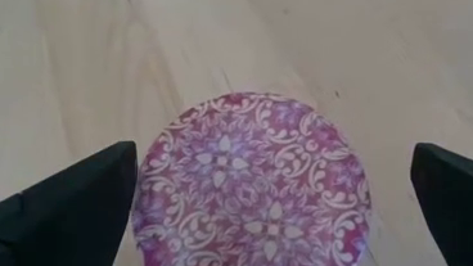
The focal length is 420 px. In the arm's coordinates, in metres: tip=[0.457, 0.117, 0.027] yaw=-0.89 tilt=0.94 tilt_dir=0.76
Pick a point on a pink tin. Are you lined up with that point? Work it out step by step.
Pink tin: at (252, 202)
Where the gripper would land, going straight down: (280, 162)
Error right in the image ≈ -0.007 m
Error up in the image ≈ -0.011 m
Image right, in the arm's axes = (cos(yaw), sin(yaw)) = (cos(-0.89), sin(-0.89)) = (0.629, -0.777)
Image up, in the arm's axes = (-sin(yaw), cos(yaw)) = (0.777, 0.629)
Move = error right × image right + error up × image up = -0.007 × (0.629, -0.777) + (-0.011) × (0.777, 0.629) = (-0.013, -0.001) m
Goal = tip + move = (0.457, 0.117) + (-0.013, -0.001) = (0.444, 0.116) m
Length of the move = √((-0.013)² + (-0.001)²) = 0.013 m
Lined up (within 0.02 m)? 0.013 < 0.02, so yes
